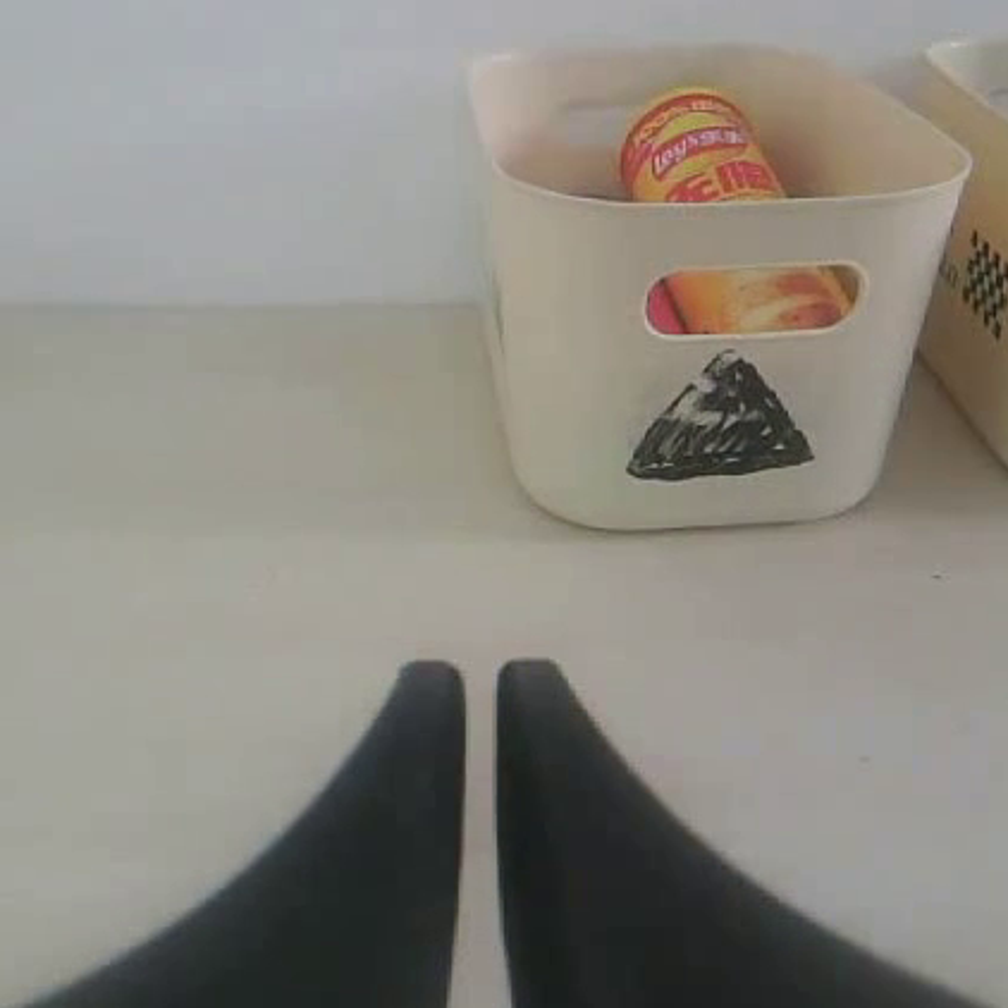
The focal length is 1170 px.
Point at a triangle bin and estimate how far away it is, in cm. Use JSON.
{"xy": [564, 409], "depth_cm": 46.1}
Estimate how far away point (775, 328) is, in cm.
47.8
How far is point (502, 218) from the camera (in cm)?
44.5
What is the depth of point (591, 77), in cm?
62.3
